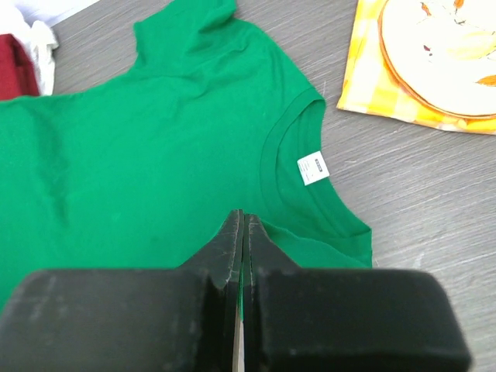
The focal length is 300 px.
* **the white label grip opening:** 29 mm
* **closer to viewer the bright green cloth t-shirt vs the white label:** the white label
